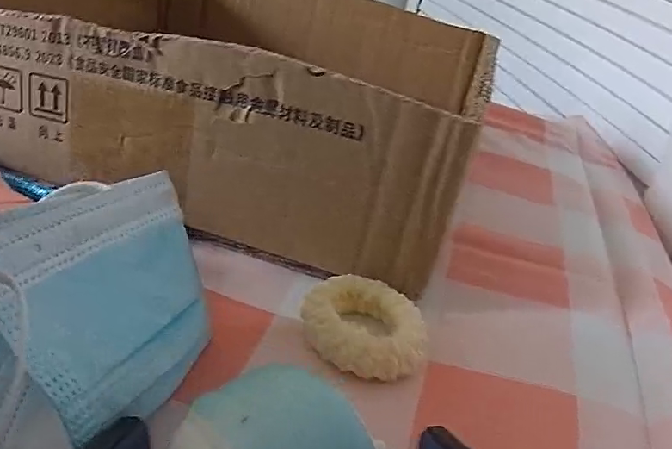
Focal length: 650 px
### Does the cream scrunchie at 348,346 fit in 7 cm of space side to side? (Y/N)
Y

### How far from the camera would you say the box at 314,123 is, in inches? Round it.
From where the picture was taken, the box at 314,123 is about 8 in away.

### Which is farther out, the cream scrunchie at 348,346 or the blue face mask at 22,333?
Out of the cream scrunchie at 348,346 and the blue face mask at 22,333, the one further from the camera is the cream scrunchie.

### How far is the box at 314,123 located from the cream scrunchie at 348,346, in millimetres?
The box at 314,123 and the cream scrunchie at 348,346 are 75 mm apart.

